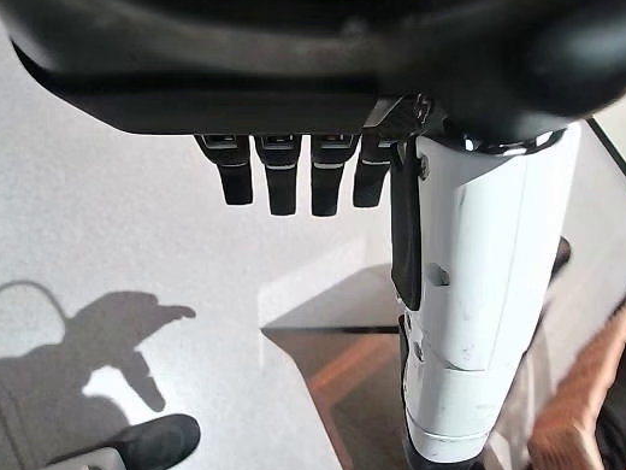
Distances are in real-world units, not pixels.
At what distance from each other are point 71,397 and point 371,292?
509mm

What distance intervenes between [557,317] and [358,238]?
0.729 metres

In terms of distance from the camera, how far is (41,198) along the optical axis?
0.531 m

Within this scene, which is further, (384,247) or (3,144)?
(384,247)

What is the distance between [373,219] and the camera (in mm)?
839

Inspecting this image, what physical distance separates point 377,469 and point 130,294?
0.470 metres

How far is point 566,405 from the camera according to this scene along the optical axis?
1.122 ft

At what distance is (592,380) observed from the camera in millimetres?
343

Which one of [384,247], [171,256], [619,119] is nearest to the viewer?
[171,256]

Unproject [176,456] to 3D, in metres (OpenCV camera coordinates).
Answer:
(-0.170, 0.275, 0.481)

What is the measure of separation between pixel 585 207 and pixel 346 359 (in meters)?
1.281

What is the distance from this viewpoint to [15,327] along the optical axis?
46.8cm

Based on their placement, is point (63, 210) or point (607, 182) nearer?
point (63, 210)

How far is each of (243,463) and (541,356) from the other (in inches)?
32.62

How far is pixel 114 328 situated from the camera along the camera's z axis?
0.519m

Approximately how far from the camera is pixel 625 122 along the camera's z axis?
163.4cm

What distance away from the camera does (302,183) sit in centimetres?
77.7

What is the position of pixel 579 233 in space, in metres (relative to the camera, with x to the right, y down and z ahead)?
(0.934, -0.006, 1.379)

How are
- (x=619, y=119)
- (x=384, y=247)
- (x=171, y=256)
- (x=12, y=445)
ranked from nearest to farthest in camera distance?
(x=12, y=445)
(x=171, y=256)
(x=384, y=247)
(x=619, y=119)

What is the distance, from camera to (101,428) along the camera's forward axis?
473mm

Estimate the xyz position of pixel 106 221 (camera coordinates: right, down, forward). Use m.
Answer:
(-0.299, -0.020, 0.561)

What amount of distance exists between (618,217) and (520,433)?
121.1cm
